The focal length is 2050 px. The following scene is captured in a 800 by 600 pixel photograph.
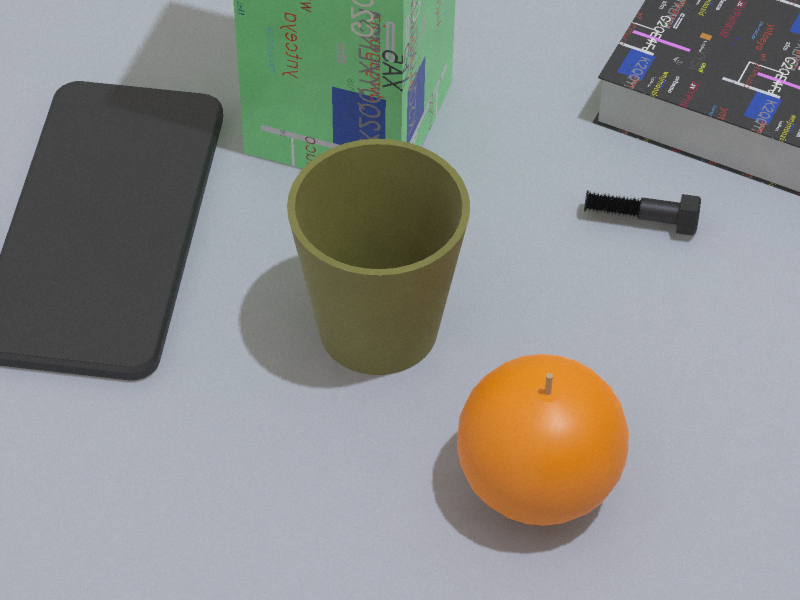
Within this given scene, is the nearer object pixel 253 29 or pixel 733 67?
pixel 253 29

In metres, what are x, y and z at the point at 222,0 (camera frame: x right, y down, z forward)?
(-0.085, -0.143, 0.980)

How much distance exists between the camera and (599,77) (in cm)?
90.9

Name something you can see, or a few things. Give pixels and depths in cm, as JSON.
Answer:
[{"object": "phone", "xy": [105, 229], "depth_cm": 87.7}, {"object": "cup", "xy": [378, 229], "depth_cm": 84.7}]

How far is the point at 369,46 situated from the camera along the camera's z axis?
83.9cm

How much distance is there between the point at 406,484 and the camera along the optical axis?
0.806 meters

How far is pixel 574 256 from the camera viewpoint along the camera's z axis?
2.891 ft

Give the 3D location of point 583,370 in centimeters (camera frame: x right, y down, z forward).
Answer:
(6.9, 2.7, 77.3)

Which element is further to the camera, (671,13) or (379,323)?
(671,13)

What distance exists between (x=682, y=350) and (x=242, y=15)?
229mm

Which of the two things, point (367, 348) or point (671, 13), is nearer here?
point (367, 348)

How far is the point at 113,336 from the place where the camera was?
84.0 cm

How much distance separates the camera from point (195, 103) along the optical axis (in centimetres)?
92.5

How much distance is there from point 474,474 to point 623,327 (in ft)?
0.401

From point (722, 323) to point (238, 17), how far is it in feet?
0.782

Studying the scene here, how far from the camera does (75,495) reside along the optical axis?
0.801 meters

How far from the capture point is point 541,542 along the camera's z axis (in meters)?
0.789

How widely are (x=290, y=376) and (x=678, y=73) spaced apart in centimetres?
22.5
